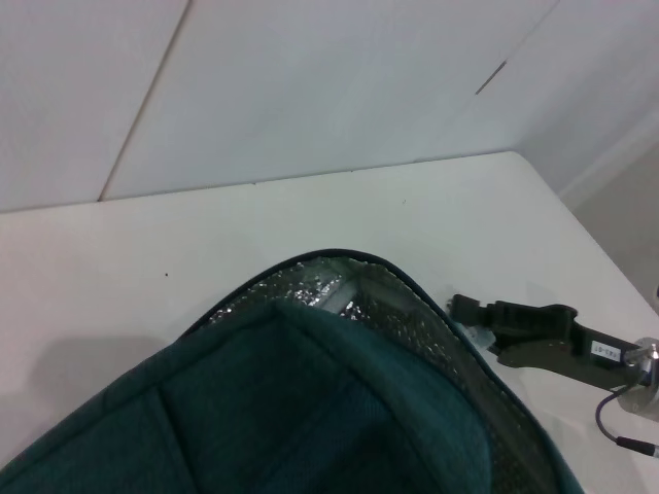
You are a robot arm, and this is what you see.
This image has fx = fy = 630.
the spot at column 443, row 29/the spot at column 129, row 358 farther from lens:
the spot at column 443, row 29
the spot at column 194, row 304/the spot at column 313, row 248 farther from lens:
the spot at column 313, row 248
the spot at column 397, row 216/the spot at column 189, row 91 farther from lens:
the spot at column 397, row 216
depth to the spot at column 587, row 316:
0.717 metres
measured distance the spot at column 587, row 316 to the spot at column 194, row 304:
0.483 metres
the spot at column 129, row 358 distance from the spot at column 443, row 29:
0.336 metres
